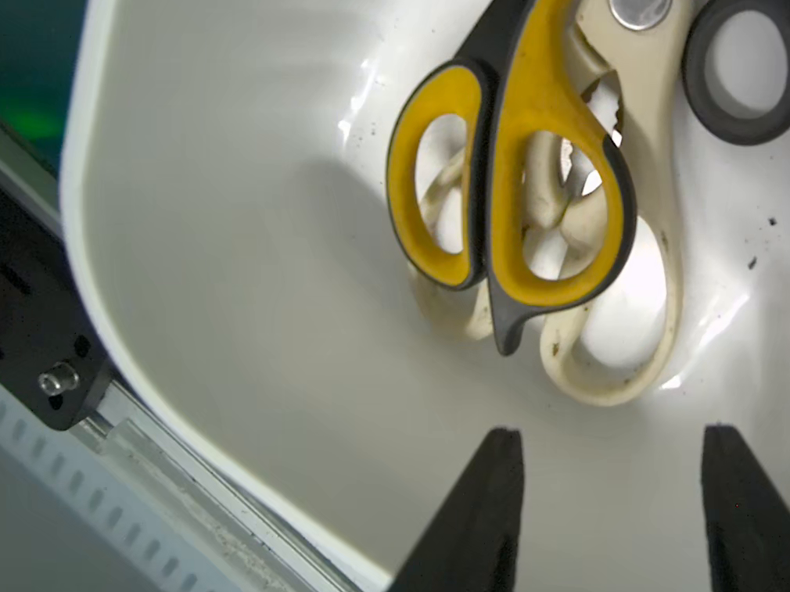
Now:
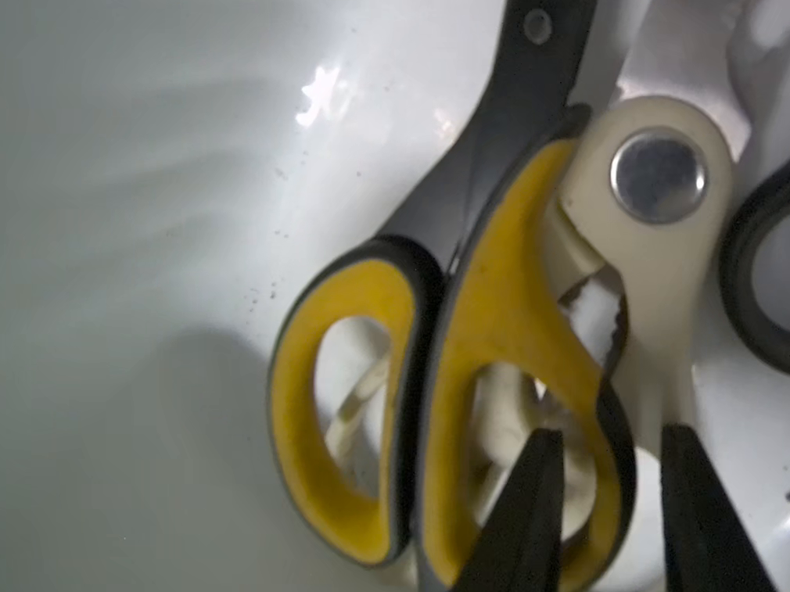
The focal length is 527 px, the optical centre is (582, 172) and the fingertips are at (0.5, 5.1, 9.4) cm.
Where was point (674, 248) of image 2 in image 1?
[652, 48]
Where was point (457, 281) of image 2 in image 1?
[501, 61]
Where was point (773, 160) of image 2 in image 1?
out of view
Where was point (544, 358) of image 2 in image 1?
[566, 114]
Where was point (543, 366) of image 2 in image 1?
[565, 120]
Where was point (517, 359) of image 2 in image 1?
[549, 119]
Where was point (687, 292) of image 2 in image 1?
[663, 82]
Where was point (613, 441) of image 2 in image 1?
[616, 170]
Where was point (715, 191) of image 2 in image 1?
[678, 4]
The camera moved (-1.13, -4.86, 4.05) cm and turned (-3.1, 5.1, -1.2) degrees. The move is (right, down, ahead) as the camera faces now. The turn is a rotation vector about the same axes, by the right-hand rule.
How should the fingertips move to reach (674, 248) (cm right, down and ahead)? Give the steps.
Match in image 1: (652, 48)
Lens distortion: small
Corrected for the turn = (652, 48) rotated by (3.1, -5.1, 1.2) degrees = (608, 20)
Disparity in y = 20 - 248 = -228 px
Pixels from centre = 20 - 172 = -152 px
Depth = (focal length × move down - pixels from centre × move ahead) / disparity = (527 × (-4.86) - (-152) × 4.05) / (-228) = (-2561.22 - (-615.6)) / (-228) = -1945.62 / (-228) = 8.5 cm
Right of the camera = (x - centre x) × depth / focal length = (674 - 582) × 8.5 / 527 = 1.5 cm
Down from the camera = (y - centre y) × depth / focal length = (248 - 172) × 8.5 / 527 = 1.2 cm
From the fingertips = (right, down, depth) - fingertips = (1.5, 1.2, 8.5) - (0.5, 5.1, 9.4) = (1.0, -3.9, -0.9) cm
Between the fingers? no
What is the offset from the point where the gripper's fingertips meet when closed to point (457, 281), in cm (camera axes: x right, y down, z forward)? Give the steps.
Match in image 1: (501, 61)
Lens distortion: small
Corrected for the turn = (501, 61) rotated by (3.1, -5.1, 1.2) degrees = (454, 26)
Disparity in y = 26 - 281 = -255 px
Pixels from centre = 26 - 172 = -146 px
Depth = (focal length × move down - pixels from centre × move ahead) / disparity = (527 × (-4.86) - (-146) × 4.05) / (-255) = (-2561.22 - (-591.3)) / (-255) = -1969.92 / (-255) = 7.7 cm
Right of the camera = (x - centre x) × depth / focal length = (457 - 582) × 7.7 / 527 = -1.8 cm
Down from the camera = (y - centre y) × depth / focal length = (281 - 172) × 7.7 / 527 = 1.6 cm
From the fingertips = (right, down, depth) - fingertips = (-1.8, 1.6, 7.7) - (0.5, 5.1, 9.4) = (-2.3, -3.5, -1.7) cm
Between the fingers? no
